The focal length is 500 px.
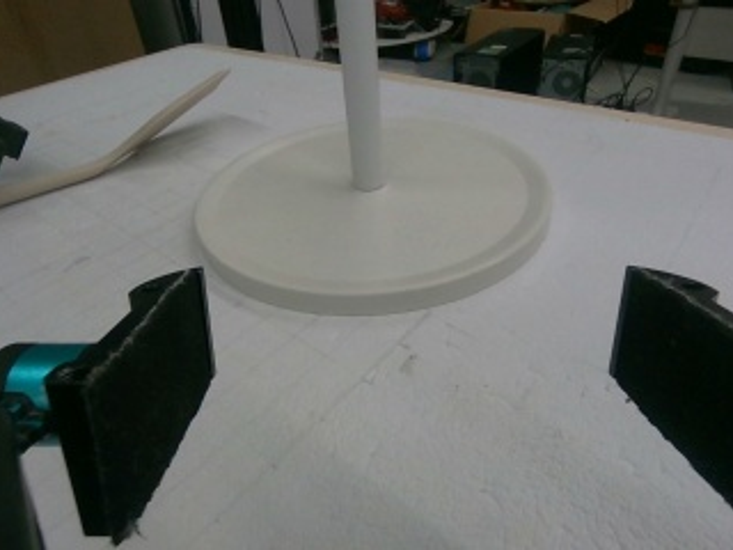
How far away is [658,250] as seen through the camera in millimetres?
246

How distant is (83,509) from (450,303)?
18.1 cm

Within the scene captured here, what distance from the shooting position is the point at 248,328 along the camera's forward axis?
0.223 m

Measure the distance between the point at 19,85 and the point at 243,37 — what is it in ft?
2.635

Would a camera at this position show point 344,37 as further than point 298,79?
No

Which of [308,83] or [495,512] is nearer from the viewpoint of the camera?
[495,512]

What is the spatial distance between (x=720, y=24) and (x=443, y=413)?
6.193 ft

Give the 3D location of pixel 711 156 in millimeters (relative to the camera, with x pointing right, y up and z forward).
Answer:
(219, 75, 317)

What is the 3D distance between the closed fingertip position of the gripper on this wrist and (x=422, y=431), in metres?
0.080

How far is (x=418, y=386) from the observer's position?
0.191 m

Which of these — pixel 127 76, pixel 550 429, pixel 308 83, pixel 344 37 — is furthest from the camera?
pixel 127 76

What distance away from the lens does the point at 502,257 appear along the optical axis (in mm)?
233

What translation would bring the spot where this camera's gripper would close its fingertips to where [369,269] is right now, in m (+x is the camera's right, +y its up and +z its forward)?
(-0.006, 0.009, 0.120)

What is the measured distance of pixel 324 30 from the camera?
9.059ft

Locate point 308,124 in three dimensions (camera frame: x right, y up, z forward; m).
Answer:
(-0.049, 0.126, 0.416)

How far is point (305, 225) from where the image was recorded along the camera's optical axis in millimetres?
268

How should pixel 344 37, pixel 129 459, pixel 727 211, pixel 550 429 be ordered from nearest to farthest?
pixel 129 459, pixel 550 429, pixel 344 37, pixel 727 211

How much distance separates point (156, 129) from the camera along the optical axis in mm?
387

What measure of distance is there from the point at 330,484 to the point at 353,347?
0.202 feet

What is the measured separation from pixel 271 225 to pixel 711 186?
25.3 centimetres

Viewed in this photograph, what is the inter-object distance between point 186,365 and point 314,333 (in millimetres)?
132

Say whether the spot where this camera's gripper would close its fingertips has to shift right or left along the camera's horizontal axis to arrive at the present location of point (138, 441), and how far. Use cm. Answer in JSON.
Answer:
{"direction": "left", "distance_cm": 3.9}

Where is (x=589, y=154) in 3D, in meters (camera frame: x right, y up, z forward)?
(0.148, 0.080, 0.332)

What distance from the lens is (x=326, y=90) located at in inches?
19.16

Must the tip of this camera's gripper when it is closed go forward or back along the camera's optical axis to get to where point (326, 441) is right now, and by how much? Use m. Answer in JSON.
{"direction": "forward", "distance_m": 0.062}

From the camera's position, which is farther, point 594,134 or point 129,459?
point 594,134

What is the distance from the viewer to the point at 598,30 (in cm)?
221.8
